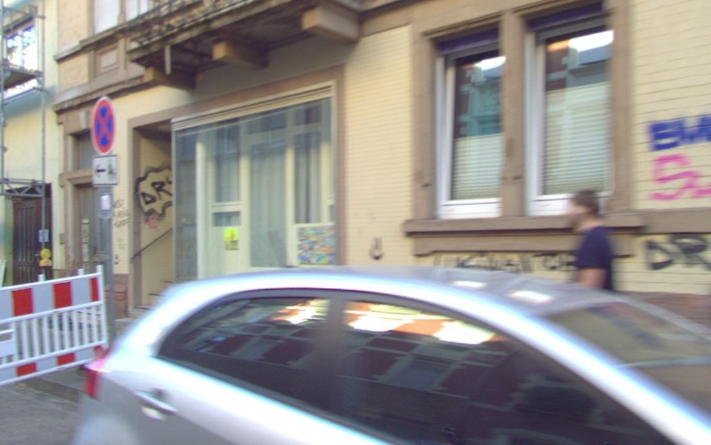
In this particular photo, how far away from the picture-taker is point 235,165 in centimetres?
969

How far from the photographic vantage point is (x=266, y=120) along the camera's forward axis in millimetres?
9176

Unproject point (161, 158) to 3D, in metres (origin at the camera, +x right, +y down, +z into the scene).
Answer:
(-3.30, -1.05, 10.56)

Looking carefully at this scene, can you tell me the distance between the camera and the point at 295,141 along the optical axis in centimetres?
881

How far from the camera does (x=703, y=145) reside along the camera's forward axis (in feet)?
16.6

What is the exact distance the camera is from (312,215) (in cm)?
865

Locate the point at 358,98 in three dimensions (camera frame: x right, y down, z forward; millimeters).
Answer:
(29, -1361, 7162)

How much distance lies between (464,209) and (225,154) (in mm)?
4680

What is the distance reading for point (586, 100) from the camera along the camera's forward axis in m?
6.04

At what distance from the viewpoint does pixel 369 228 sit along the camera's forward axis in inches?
278

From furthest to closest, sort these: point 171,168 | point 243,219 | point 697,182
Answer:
point 171,168 → point 243,219 → point 697,182

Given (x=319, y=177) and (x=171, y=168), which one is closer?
(x=319, y=177)

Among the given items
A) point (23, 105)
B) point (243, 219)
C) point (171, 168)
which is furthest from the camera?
point (23, 105)

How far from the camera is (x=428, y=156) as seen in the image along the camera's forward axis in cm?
662

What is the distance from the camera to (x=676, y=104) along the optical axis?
5.15 meters

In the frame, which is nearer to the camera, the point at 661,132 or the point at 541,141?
the point at 661,132

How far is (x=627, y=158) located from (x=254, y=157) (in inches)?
218

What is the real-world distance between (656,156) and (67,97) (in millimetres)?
10066

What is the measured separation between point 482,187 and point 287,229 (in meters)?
3.37

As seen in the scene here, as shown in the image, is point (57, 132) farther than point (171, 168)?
Yes

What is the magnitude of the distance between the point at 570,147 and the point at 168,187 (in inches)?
274

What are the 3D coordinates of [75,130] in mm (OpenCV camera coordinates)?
(-5105, -1619, 11298)

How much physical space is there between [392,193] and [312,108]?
2.49 meters
